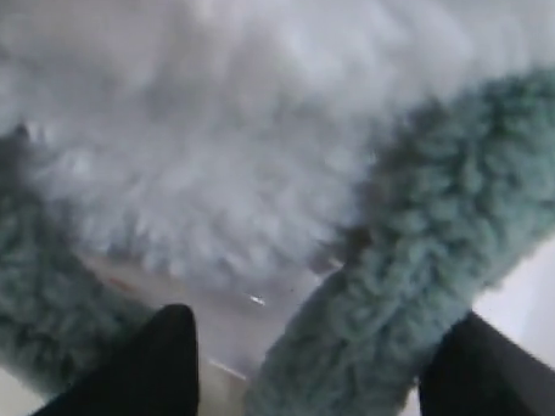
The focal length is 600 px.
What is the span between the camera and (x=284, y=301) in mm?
175

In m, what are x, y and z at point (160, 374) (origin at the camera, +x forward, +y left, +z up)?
(0.093, 0.018, -0.025)

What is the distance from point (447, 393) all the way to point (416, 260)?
0.03m

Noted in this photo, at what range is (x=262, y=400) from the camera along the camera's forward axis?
11.6 centimetres

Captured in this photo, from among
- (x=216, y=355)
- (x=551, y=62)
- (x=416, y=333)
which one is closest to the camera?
(x=551, y=62)

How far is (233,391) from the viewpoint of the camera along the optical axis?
0.17 meters

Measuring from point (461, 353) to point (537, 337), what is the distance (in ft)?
0.34

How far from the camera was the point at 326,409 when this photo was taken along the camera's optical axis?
10.9 cm

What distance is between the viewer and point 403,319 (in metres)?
0.10

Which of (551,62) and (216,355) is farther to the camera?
(216,355)

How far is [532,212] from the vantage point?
0.09 metres

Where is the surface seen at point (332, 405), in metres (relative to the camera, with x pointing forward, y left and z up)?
(0.109, -0.010, -0.036)

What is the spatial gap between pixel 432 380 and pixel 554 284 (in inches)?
3.79

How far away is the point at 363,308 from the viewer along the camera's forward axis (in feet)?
0.32

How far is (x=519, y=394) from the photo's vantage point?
7.8 centimetres

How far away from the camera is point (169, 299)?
17.2 cm

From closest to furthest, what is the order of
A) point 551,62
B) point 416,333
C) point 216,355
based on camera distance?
point 551,62
point 416,333
point 216,355

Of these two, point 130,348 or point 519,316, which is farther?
point 519,316

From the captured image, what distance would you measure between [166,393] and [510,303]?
4.86 inches

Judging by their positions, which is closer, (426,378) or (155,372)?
(155,372)

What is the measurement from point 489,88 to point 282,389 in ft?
0.21

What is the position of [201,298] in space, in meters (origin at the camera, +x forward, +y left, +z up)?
(0.173, 0.022, -0.026)
